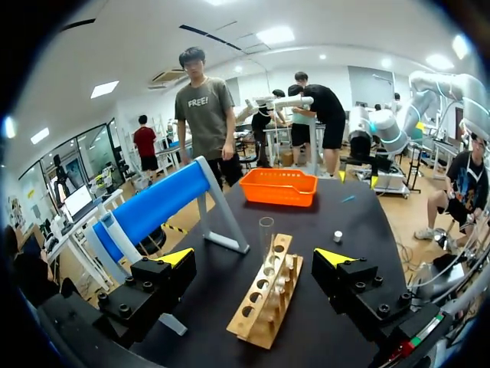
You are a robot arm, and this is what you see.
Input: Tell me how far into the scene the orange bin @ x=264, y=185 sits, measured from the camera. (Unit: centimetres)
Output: 59.5 centimetres
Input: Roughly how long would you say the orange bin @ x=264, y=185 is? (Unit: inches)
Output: 12.7 inches
